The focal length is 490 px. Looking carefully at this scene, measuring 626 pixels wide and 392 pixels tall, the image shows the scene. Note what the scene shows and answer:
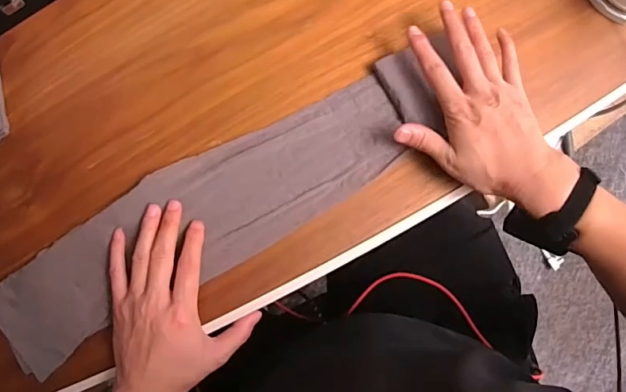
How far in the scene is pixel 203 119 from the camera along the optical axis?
47.5 centimetres

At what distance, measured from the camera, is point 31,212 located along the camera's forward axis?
452 millimetres

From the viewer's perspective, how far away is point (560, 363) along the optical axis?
1108mm

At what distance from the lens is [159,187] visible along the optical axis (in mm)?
460

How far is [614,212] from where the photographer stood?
36.6 cm

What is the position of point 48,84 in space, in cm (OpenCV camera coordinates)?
(-29.4, -11.2, 47.1)

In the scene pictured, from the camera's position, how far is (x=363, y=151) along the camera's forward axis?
1.547 ft

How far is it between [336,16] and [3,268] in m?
0.445

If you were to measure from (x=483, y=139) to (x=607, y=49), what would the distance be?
0.788ft

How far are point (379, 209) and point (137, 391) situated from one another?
0.952 feet

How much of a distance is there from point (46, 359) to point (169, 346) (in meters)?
0.160

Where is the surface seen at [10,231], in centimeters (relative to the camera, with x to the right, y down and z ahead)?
(-32.1, 4.7, 44.6)

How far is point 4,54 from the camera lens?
47.3cm

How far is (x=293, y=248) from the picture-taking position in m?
0.461

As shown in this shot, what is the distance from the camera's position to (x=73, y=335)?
0.444 metres

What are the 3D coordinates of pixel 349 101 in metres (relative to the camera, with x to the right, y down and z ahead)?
(0.036, -0.093, 0.474)
